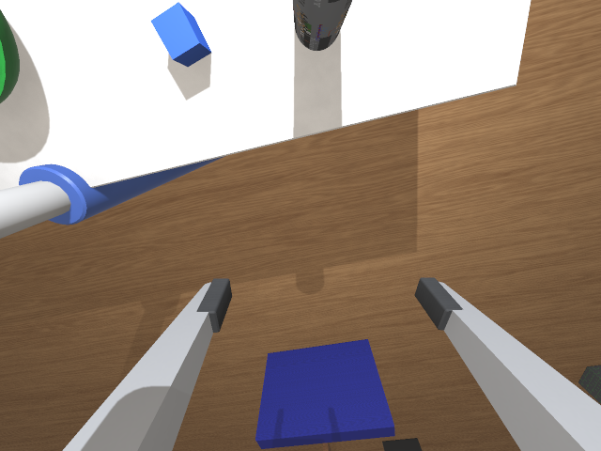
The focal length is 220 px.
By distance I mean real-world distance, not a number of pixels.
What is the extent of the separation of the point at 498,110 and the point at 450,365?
172.5 centimetres

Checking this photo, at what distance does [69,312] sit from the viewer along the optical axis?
1.415m

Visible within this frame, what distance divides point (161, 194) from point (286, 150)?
0.657 meters

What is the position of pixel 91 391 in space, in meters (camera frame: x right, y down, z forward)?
(-1.742, 1.382, 1.806)

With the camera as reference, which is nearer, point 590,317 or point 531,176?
point 531,176

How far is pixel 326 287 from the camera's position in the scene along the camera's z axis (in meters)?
1.314

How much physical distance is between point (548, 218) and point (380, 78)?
4.774 ft

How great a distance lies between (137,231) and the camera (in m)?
1.156

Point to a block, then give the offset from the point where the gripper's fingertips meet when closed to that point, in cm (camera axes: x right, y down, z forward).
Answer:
(181, 35), offset (-13.3, -22.2, 13.6)

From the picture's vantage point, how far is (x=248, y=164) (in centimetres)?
100.3

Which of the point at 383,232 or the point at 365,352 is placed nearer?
the point at 383,232

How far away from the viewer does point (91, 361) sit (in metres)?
1.633

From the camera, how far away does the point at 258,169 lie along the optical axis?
101.2cm

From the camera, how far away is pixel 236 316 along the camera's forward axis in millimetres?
1423

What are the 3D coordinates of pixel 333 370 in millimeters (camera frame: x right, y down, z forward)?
(211, 920, 1372)

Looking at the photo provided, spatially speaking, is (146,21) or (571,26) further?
(571,26)

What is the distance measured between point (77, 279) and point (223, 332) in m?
0.928

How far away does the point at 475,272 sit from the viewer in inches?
49.74
